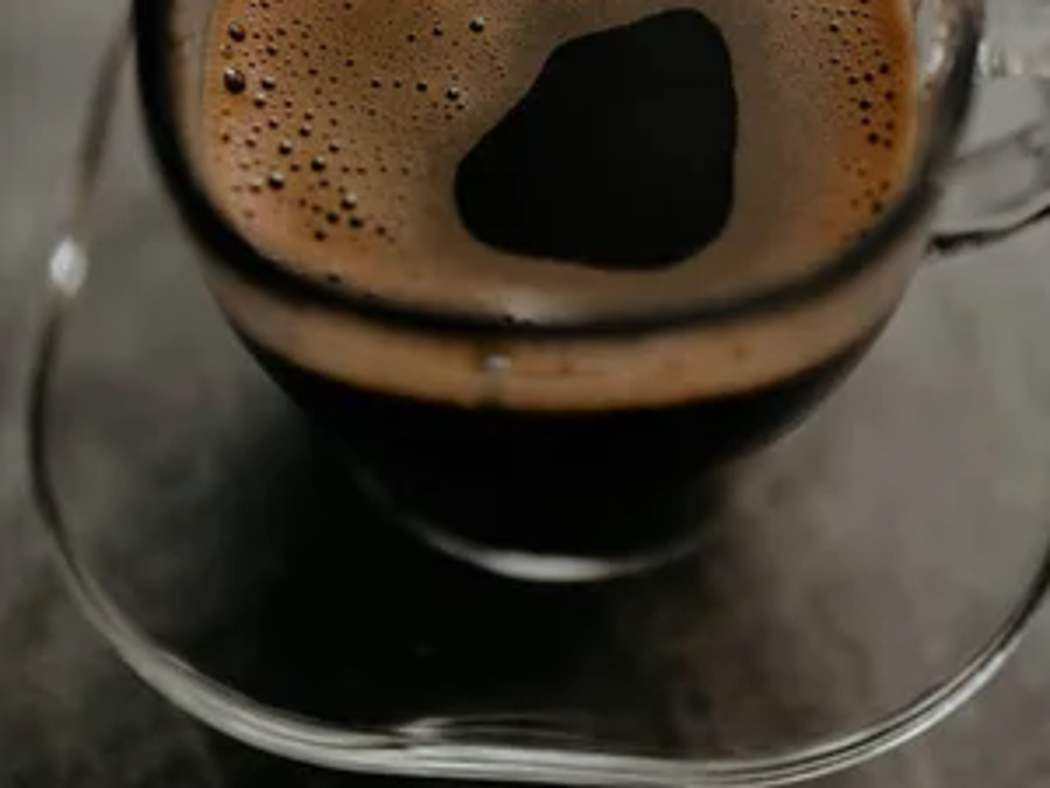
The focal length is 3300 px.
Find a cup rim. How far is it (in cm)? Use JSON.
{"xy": [470, 320], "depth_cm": 25.7}
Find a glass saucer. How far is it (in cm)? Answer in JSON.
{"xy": [554, 667], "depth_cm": 30.7}
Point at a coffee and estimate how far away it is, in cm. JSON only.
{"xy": [561, 124], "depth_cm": 29.0}
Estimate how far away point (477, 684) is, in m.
0.30
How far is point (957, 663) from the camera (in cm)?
30.8
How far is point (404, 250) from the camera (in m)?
0.28
